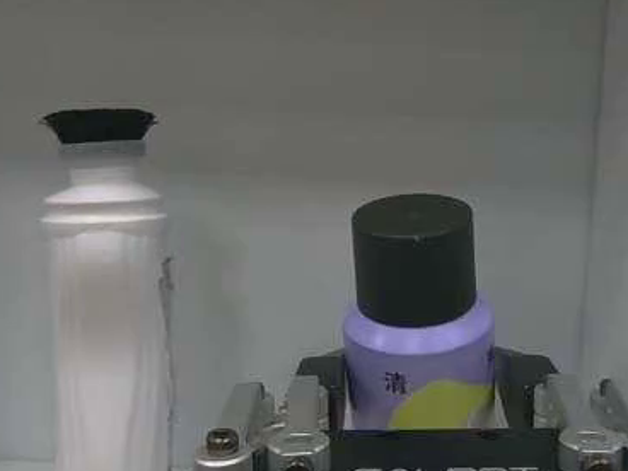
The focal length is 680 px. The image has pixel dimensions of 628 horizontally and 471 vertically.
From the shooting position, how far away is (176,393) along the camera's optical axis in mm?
278

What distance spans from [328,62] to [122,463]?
0.512 feet

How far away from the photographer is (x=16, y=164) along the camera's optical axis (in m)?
0.273

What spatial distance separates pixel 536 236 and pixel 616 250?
37 mm

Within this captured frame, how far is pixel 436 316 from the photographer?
0.615ft

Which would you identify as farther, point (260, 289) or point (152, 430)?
point (260, 289)

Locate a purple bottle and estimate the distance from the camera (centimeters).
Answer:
(418,345), 18.8 centimeters

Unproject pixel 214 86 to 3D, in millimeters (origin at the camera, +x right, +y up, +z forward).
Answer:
(-38, 58, 262)

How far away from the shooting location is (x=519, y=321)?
0.263 meters

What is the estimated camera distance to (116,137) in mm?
210

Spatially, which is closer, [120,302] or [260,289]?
[120,302]

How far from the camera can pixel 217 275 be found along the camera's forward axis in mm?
272

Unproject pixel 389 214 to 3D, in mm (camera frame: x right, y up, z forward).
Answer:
(24, 7, 207)

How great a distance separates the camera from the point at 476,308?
0.201 metres

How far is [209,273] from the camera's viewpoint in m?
0.272

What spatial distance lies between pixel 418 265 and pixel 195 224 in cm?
11.5

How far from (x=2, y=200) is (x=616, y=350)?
0.238 metres

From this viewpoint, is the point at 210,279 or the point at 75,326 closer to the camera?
the point at 75,326
